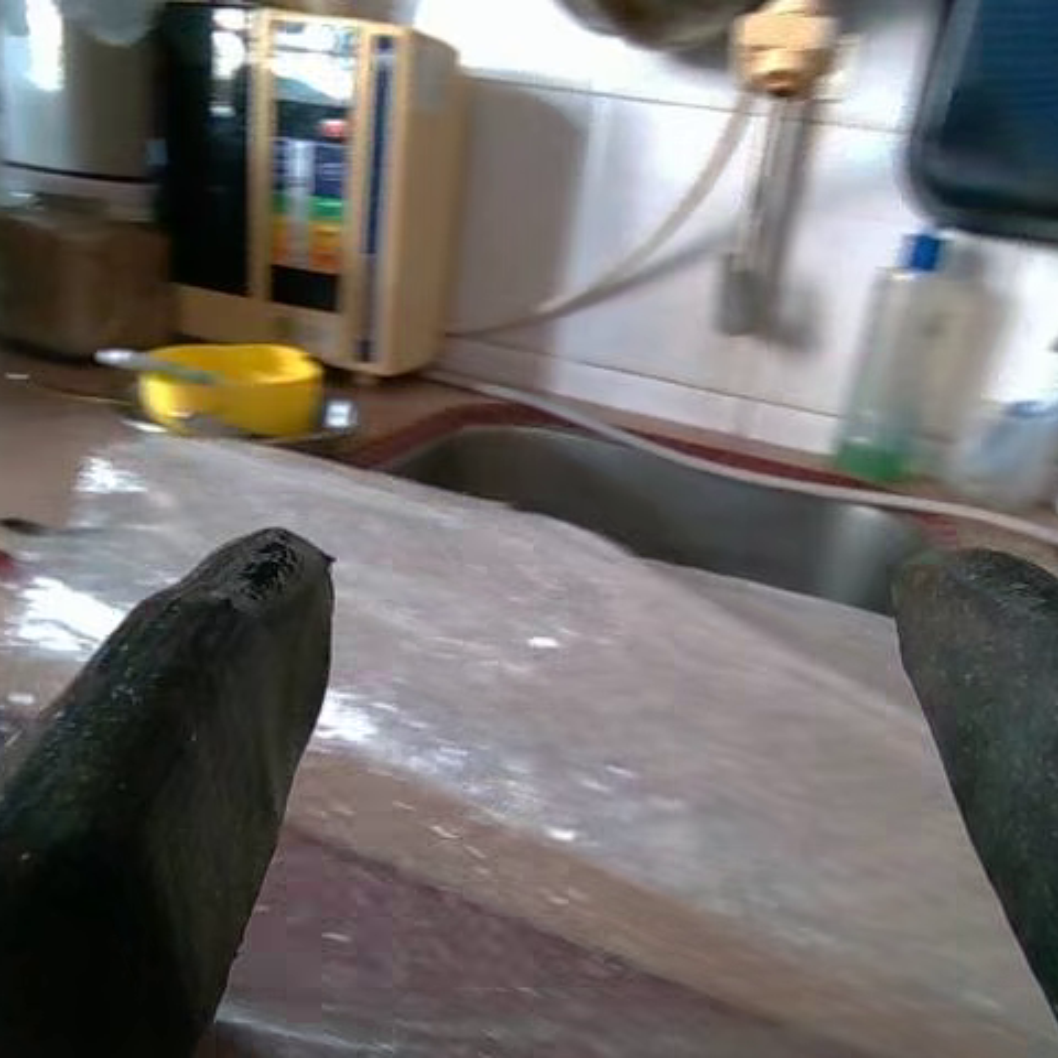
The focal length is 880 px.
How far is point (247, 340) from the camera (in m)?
0.77
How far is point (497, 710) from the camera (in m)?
0.32
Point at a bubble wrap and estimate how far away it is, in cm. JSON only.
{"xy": [668, 765], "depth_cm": 30.7}
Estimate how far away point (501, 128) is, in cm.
81.5
